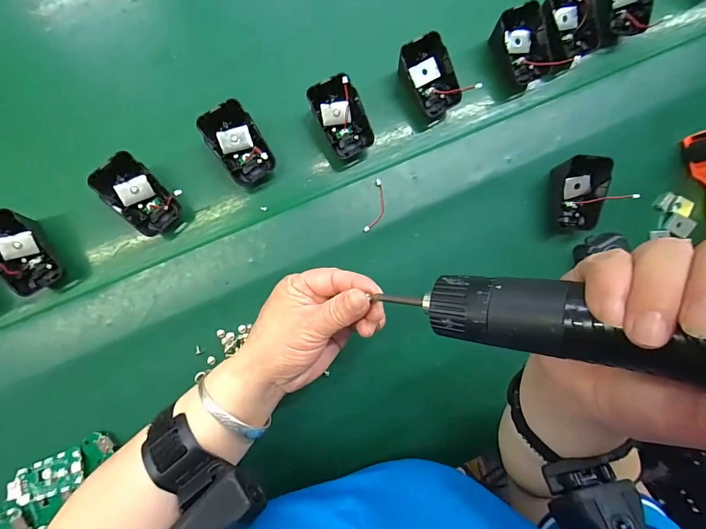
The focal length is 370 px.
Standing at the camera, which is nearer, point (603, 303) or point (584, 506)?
point (603, 303)

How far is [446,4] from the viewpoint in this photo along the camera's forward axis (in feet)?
1.325

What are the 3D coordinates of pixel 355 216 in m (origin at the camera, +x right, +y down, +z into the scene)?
(0.002, -0.047, 0.362)

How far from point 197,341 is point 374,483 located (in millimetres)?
197

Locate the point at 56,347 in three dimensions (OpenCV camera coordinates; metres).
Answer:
(-0.266, 0.075, 0.335)

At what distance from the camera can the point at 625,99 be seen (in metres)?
0.400

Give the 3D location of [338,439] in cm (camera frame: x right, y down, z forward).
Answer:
(-1.4, 16.9, 36.0)

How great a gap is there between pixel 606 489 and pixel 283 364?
0.193 meters

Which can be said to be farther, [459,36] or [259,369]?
[459,36]

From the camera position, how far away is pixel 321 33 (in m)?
0.438

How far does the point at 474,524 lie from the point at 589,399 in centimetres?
12.6

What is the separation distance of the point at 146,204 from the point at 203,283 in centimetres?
8.9

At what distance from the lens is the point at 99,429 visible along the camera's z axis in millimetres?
331

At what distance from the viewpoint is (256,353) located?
0.250 metres

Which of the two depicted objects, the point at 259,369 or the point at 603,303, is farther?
the point at 259,369

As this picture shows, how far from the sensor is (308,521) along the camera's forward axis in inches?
10.39

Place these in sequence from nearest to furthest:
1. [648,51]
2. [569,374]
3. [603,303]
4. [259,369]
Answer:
[603,303]
[569,374]
[259,369]
[648,51]

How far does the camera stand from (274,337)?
246 mm

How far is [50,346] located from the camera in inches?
13.21

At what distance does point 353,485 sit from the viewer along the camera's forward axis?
293 millimetres

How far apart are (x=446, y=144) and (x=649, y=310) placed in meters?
0.280

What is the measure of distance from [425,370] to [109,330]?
296 millimetres

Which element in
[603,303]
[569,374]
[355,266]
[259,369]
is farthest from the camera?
[355,266]
